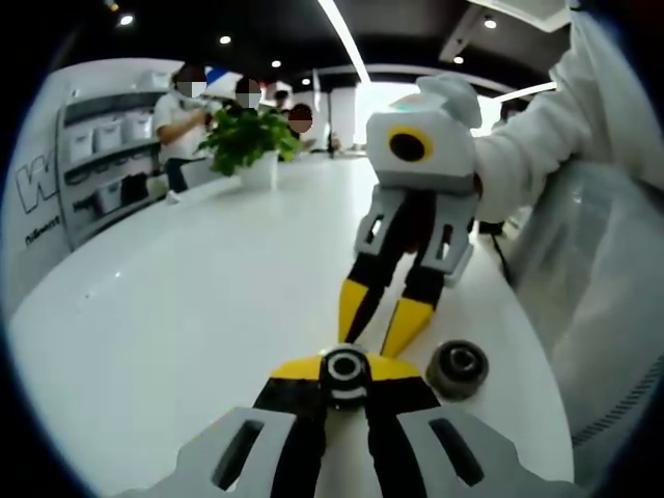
Point [364, 88]: how much farther than point [164, 183] in meters?
2.221 metres
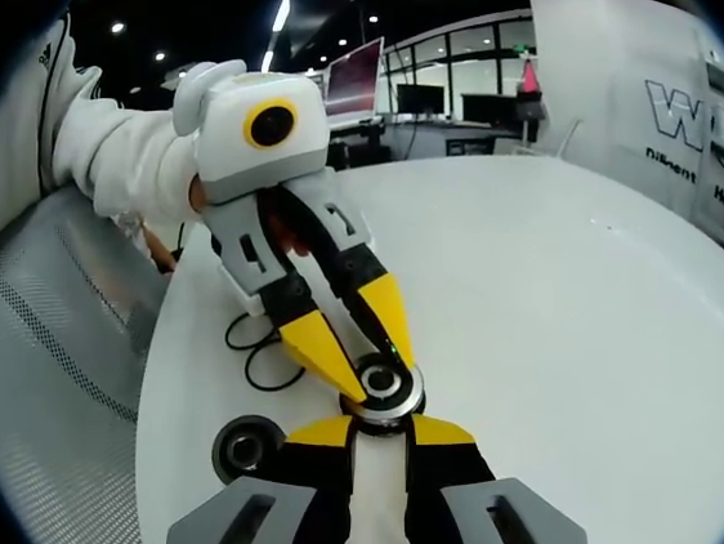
Point [488, 236]: how much farther than point [378, 408] in meters?
0.168 metres
